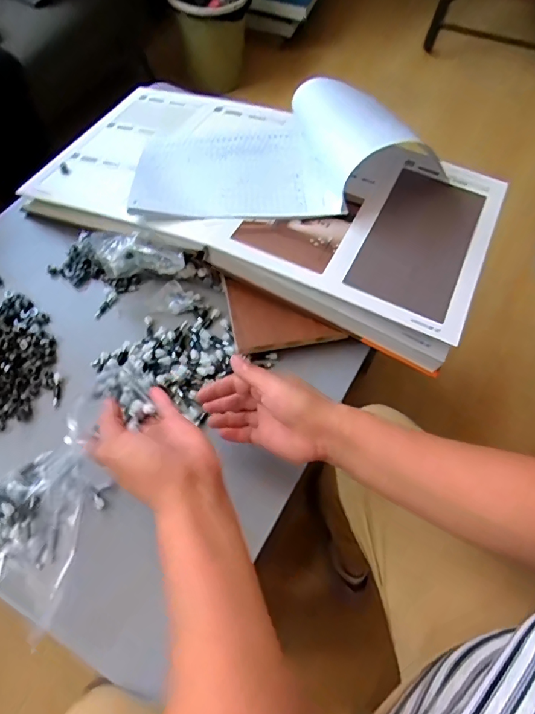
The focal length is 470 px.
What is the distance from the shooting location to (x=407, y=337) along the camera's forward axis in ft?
1.90

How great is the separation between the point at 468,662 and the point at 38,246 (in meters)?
0.72

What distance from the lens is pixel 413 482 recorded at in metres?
0.41

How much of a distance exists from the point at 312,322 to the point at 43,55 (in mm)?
1094

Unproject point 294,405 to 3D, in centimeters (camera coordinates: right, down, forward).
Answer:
(2.6, 4.5, 44.6)

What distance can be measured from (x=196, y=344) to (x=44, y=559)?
298mm

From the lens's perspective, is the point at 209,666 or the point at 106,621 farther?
the point at 106,621

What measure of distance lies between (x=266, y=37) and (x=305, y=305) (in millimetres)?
1393

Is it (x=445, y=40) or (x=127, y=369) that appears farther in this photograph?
(x=445, y=40)

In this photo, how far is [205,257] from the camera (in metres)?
0.62

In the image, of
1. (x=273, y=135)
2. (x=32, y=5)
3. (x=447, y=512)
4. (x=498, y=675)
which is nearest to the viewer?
(x=498, y=675)

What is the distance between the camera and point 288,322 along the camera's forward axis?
0.60 metres

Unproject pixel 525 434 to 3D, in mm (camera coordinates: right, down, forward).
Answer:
(769, 232, 1407)

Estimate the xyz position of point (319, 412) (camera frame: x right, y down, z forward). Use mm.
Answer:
(48, 52, 439)

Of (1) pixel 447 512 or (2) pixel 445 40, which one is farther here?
(2) pixel 445 40

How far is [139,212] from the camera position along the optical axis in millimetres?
618

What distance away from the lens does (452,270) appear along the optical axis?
744 millimetres

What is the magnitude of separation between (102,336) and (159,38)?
3.822ft

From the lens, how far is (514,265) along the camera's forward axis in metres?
1.30

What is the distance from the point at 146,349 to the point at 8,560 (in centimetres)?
27.6

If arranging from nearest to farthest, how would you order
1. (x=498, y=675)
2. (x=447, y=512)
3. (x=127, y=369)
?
(x=498, y=675) < (x=447, y=512) < (x=127, y=369)

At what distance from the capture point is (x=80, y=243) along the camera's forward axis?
2.225 feet

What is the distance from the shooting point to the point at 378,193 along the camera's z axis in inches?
27.08
